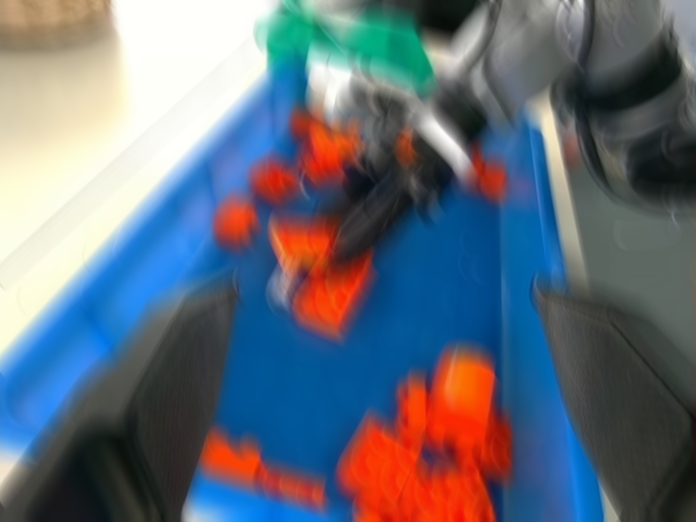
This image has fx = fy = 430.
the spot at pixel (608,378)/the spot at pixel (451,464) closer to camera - the spot at pixel (608,378)
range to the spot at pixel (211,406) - 83mm
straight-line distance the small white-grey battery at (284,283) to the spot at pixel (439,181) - 109mm
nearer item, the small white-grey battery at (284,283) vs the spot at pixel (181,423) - the spot at pixel (181,423)
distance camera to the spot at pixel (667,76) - 234mm
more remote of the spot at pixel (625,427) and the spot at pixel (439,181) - the spot at pixel (439,181)
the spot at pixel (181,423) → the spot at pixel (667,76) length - 292mm
